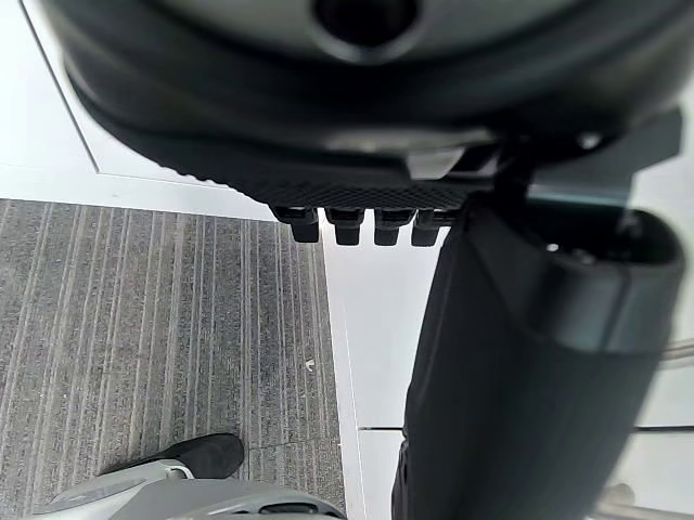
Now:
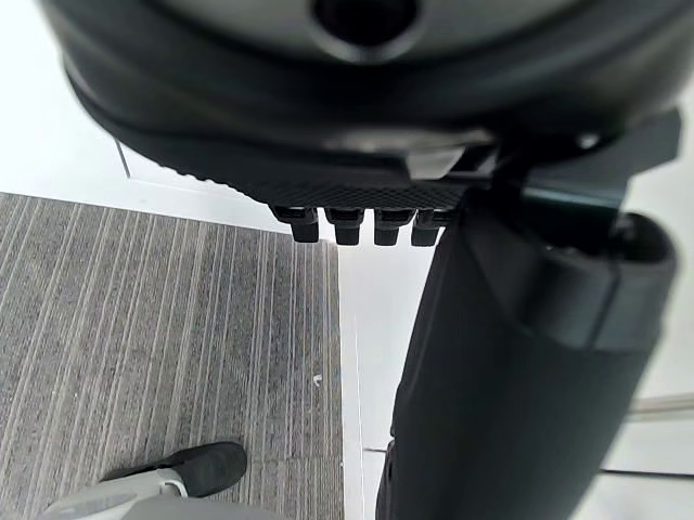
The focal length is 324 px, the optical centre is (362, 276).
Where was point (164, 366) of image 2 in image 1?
[152, 362]
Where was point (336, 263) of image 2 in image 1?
[322, 248]
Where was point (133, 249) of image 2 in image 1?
[111, 246]
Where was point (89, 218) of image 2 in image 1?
[61, 217]
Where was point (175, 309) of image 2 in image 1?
[158, 304]
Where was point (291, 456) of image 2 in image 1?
[288, 441]
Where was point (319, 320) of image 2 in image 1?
[307, 306]
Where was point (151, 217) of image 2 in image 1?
[125, 212]
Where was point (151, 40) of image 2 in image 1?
on the gripper
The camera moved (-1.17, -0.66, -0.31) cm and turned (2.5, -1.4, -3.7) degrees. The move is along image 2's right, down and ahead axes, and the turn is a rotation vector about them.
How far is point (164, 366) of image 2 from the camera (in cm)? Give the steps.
Match in image 1: (152, 362)
Lens distortion: small
Without the rotation = (152, 362) rotated by (-2.5, 1.4, 3.7) degrees = (155, 362)
Shift in x = 155 - 164 = -9 px, too small to triangulate
Depth ≈ 54.3 cm
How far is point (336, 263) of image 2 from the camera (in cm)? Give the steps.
Match in image 1: (322, 248)
Lens distortion: small
Without the rotation = (322, 248) rotated by (-2.5, 1.4, 3.7) degrees = (332, 260)
Shift in x = 332 - 336 = -4 px, too small to triangulate
Depth ≈ 73.6 cm
